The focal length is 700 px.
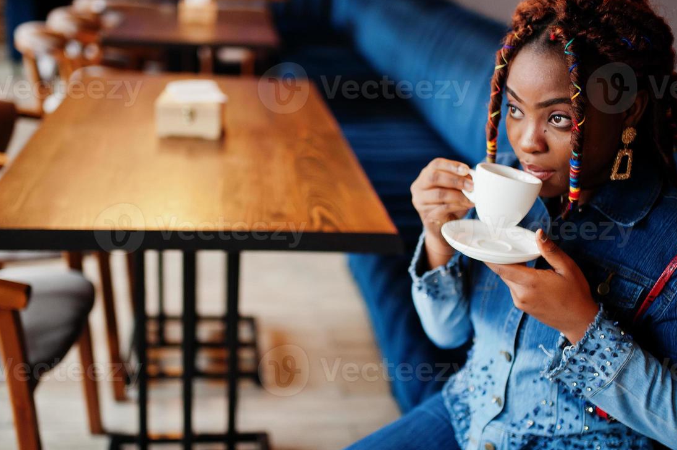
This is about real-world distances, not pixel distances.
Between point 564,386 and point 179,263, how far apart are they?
2206 millimetres

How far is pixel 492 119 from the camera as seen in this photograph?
1065 mm

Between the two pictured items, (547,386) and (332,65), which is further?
(332,65)

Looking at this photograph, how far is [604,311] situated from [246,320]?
5.68ft

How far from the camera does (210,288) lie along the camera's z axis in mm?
2782

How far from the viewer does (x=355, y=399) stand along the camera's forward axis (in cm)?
216

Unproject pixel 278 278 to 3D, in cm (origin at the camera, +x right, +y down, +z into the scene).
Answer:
(-25, 22, 291)

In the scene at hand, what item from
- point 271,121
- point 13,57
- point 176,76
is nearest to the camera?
point 271,121

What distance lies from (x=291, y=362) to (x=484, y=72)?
1246 mm

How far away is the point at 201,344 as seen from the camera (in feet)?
7.59

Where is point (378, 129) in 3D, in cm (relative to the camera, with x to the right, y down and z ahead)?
(18, -43, 321)

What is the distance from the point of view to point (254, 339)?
2371 mm

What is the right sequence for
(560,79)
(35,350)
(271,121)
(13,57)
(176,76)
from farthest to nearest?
1. (13,57)
2. (176,76)
3. (271,121)
4. (35,350)
5. (560,79)

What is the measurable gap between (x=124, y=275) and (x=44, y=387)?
0.82m

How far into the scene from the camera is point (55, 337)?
147 cm

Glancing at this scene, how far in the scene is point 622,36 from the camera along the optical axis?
90 centimetres

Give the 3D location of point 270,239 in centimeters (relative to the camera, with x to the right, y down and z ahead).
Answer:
(-12, 3, 125)

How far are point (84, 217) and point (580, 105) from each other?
0.84m

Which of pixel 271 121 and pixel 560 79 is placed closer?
pixel 560 79

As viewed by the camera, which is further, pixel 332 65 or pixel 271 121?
pixel 332 65

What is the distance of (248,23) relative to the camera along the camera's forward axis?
3.84 metres

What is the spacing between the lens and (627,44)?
90 cm

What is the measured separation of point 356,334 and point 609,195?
1619mm
